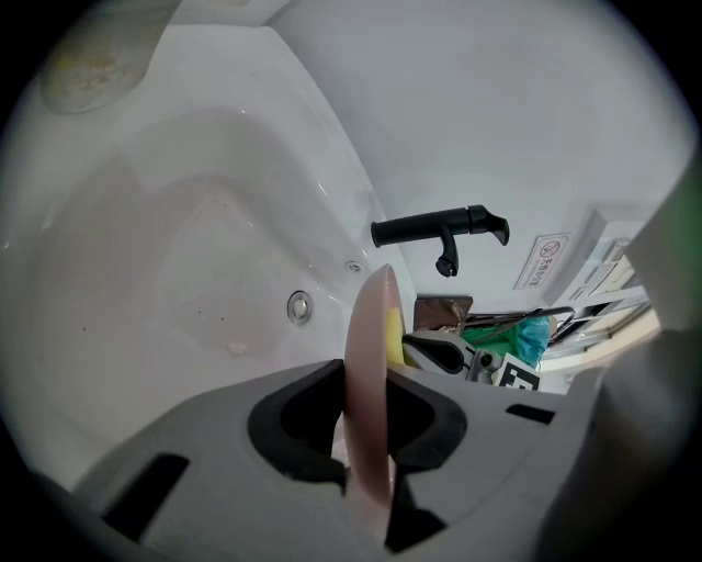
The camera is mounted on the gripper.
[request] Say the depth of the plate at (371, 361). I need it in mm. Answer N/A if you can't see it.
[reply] About 90 millimetres.
